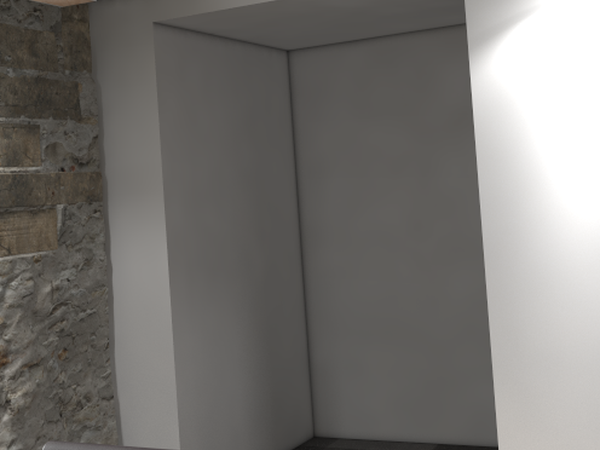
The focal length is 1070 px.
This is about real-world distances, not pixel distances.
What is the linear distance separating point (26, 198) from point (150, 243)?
0.63m

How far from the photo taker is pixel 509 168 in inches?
150

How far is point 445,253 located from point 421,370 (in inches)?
23.4

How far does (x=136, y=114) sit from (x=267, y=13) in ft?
2.26

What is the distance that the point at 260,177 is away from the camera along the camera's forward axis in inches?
206

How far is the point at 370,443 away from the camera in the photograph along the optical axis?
5482 millimetres

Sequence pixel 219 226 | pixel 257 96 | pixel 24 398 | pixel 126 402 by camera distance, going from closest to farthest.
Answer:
pixel 24 398 < pixel 126 402 < pixel 219 226 < pixel 257 96

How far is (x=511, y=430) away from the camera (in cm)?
387

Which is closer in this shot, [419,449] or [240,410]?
[240,410]

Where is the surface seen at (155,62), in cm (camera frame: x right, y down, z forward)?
(-59, -67, 437)

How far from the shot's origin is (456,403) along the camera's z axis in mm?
5364

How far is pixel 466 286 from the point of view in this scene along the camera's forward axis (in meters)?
5.31

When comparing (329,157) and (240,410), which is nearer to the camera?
(240,410)

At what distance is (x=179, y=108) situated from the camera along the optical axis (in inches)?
179

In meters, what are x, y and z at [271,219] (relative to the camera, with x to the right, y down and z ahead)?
(-0.14, -0.03, 5.33)

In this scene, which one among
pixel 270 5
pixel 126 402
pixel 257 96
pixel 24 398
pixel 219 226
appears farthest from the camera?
pixel 257 96

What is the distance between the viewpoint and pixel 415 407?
5.45 m

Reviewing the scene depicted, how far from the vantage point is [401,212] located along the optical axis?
17.8 ft

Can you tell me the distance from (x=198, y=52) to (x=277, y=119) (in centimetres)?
84

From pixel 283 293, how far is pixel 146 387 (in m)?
1.15

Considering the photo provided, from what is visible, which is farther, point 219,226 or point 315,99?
point 315,99

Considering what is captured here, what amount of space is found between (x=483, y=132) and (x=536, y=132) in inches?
7.2

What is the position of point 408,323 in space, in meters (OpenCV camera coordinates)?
(0.53, 0.48, 5.44)
